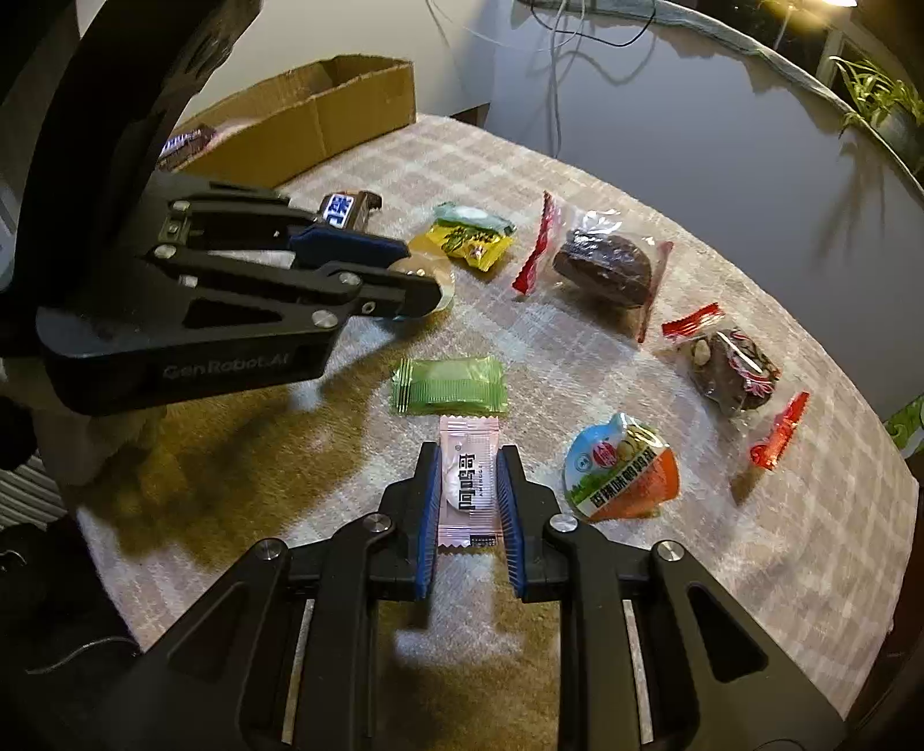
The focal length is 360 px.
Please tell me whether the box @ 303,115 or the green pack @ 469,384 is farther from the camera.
box
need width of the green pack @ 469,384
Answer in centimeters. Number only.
2.3
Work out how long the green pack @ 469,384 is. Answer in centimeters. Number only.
4.7
